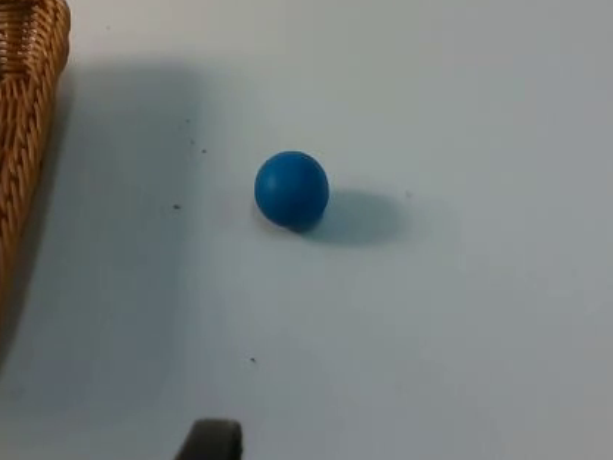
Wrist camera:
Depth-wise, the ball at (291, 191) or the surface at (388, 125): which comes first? The ball at (291, 191).
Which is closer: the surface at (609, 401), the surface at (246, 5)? The surface at (609, 401).
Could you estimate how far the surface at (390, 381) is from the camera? 42.4 centimetres.
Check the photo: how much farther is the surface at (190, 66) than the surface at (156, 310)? 13.2 centimetres.
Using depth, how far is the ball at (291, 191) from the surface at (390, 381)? 11.1 centimetres.
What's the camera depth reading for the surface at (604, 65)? 56.8 centimetres.
